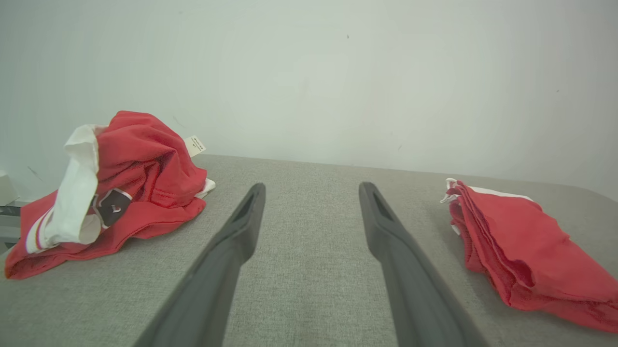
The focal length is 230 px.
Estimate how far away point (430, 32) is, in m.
0.499
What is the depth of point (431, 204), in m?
0.349
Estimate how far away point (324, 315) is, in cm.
19.3
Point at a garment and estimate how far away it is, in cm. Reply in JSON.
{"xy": [133, 181], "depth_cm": 22.7}
